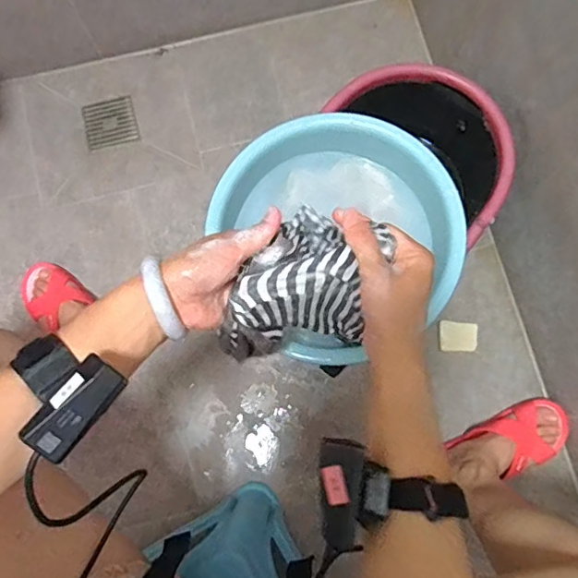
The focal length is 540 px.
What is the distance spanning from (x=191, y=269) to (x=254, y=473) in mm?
570

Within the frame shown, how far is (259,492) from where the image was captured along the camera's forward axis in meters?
0.855

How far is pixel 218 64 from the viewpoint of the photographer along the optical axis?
1.029 metres

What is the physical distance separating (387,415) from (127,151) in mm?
788

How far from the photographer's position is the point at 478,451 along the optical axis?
0.793 metres

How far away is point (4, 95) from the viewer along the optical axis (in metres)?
1.030

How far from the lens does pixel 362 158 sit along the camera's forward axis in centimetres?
65.5

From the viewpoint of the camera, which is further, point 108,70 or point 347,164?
point 108,70

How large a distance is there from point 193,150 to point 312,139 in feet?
1.391

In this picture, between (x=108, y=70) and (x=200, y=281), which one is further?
(x=108, y=70)

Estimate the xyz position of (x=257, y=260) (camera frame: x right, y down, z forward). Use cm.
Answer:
(-2.6, -2.3, 44.6)

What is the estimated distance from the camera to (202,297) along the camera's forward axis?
0.437m

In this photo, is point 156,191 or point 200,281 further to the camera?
point 156,191

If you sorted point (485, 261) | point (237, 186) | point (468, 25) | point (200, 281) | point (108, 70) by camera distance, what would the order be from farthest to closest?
point (108, 70), point (485, 261), point (468, 25), point (237, 186), point (200, 281)

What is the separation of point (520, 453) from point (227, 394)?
18.62 inches

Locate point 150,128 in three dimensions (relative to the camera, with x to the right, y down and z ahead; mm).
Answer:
(-258, -297, 1009)

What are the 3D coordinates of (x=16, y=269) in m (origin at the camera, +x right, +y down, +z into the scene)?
(-0.481, -0.035, 0.960)

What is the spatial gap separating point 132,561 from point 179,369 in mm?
389

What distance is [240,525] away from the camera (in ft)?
2.357

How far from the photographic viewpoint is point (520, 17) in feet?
2.321

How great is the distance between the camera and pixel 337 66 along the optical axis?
1031 mm

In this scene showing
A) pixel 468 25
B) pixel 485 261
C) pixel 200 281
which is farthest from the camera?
pixel 485 261

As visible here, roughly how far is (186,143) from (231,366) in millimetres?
420
